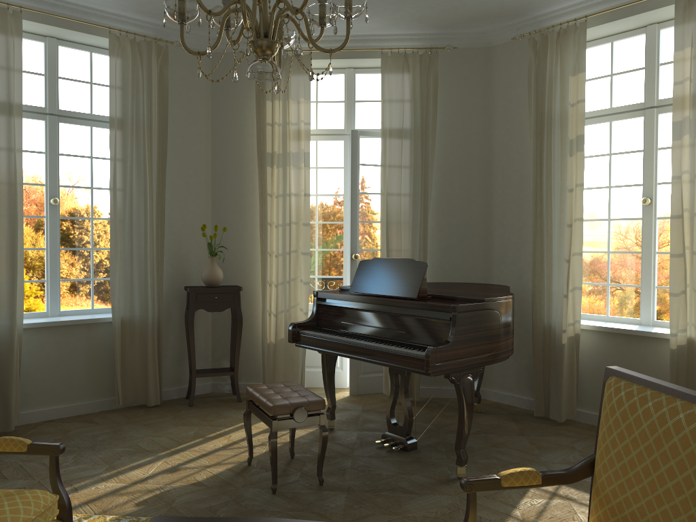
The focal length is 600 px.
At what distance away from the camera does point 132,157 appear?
549cm

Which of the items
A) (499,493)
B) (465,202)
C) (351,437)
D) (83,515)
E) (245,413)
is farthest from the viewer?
(465,202)

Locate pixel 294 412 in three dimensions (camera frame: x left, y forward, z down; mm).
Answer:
(327, 3696, 932)

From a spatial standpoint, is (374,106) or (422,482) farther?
(374,106)

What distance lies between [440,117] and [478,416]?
9.50ft

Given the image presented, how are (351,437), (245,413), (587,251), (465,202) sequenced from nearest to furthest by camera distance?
(245,413) → (351,437) → (587,251) → (465,202)

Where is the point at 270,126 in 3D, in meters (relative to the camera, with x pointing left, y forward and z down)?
(0.77, 5.95, -1.33)

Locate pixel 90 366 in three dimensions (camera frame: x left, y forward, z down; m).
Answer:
(2.33, 5.45, 0.95)

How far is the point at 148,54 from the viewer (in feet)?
18.2

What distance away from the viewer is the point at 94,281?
577cm

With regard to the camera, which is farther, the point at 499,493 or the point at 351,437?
the point at 351,437

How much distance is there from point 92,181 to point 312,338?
277cm

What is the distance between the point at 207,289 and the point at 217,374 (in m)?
0.83

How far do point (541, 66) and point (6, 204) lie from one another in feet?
15.2

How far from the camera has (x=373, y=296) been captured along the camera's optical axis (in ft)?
14.8

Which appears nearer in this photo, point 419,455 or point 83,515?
point 83,515

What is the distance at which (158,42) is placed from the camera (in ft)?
19.0

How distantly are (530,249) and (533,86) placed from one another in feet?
4.82

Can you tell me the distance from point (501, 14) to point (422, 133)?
4.12 ft

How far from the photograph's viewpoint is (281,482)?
12.7ft

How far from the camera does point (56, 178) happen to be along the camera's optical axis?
550 cm

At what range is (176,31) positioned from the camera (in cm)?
582

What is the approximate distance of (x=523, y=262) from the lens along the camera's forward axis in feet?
18.7
